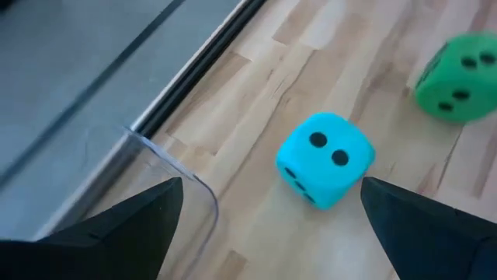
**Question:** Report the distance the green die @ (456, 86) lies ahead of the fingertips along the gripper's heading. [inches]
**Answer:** 7.7 in.

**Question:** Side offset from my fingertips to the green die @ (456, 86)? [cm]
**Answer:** 22.6 cm to the right.

